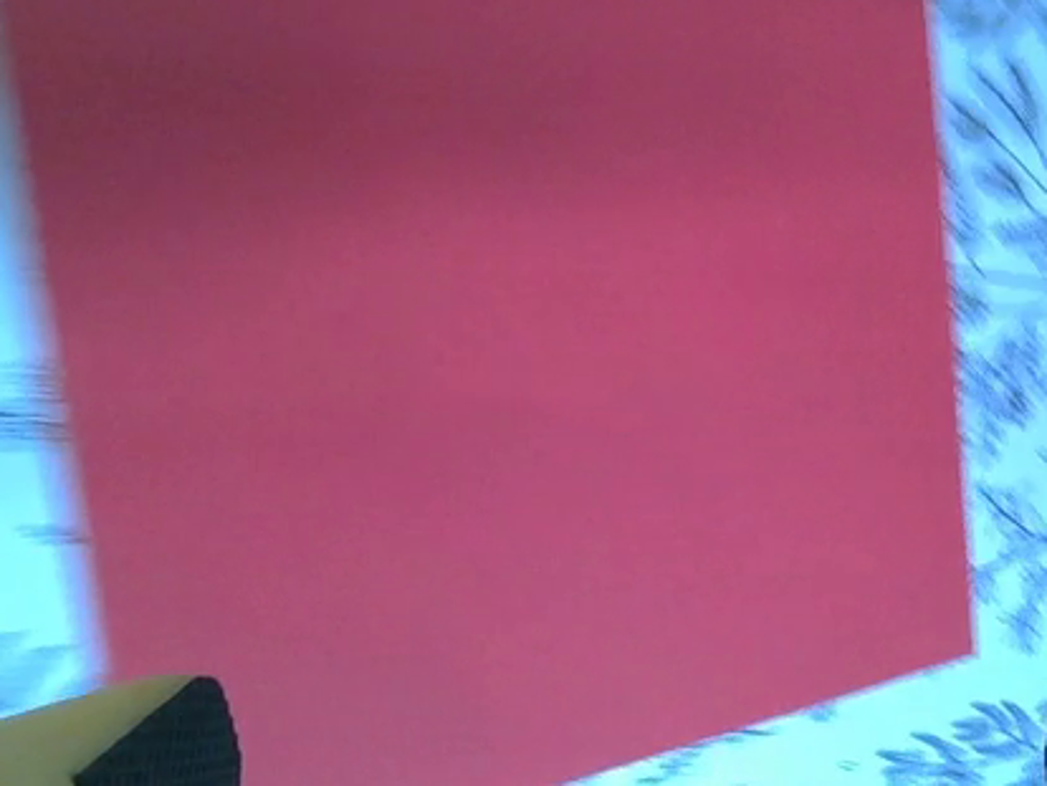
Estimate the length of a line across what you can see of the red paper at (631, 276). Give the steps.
Actual span ≈ 18.4 cm
Edges: (64, 367), (938, 228)
Apparent span = √((938 - 64)² + (367 - 228)²) = 885 px
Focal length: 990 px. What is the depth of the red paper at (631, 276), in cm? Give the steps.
Distance from the camera = focal length × actual span / apparent span = 990 × 18.4 / 885 = 20.6 cm
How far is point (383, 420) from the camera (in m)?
0.19
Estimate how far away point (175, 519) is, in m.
0.18
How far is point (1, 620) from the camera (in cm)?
16.7
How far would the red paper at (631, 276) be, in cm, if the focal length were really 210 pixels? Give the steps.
Distance from the camera = focal length × actual span / apparent span = 210 × 18.4 / 885 = 4.4 cm
